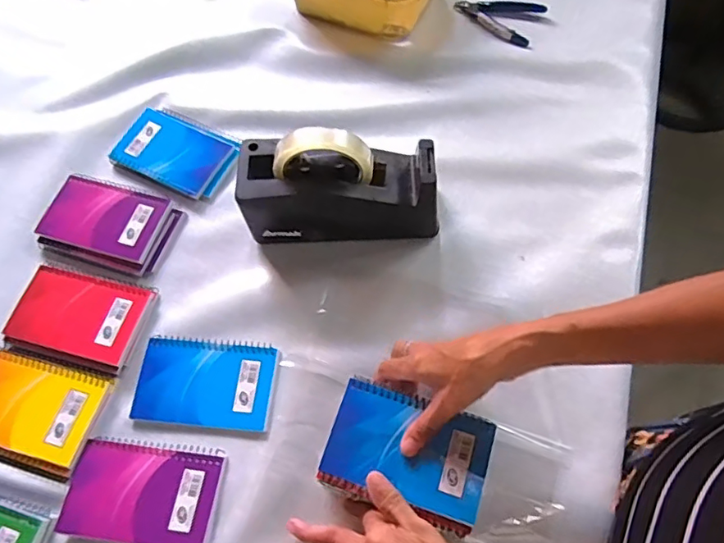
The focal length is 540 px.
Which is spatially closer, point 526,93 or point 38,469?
point 38,469

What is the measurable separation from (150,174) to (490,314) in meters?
0.42

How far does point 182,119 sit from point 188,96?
0.147ft

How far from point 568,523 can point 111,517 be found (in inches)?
15.64

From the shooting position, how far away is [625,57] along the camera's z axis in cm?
68.7

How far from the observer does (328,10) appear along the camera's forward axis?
2.386 ft

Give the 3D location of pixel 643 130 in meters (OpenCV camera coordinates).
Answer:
(0.335, -0.168, 0.638)

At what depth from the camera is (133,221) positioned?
606 mm

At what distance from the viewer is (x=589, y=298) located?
1.798 ft

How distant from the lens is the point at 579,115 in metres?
0.66

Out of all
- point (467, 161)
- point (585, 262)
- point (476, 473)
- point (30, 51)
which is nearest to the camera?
point (476, 473)

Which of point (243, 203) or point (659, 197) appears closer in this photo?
point (243, 203)

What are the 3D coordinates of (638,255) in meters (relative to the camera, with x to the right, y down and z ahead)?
(0.293, -0.017, 0.567)

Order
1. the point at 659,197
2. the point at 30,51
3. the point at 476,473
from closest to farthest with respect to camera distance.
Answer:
the point at 476,473 < the point at 30,51 < the point at 659,197

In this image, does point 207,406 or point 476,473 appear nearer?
point 476,473

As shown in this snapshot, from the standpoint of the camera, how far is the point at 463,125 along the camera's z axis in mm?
662

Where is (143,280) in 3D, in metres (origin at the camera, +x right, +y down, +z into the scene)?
(-0.237, 0.009, 0.590)

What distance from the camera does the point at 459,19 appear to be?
29.24 inches

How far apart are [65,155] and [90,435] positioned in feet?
1.14

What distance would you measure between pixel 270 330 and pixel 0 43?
1.984 feet

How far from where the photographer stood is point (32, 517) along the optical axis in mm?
485

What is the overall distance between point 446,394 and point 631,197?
348 mm

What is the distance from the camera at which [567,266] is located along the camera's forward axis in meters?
0.57
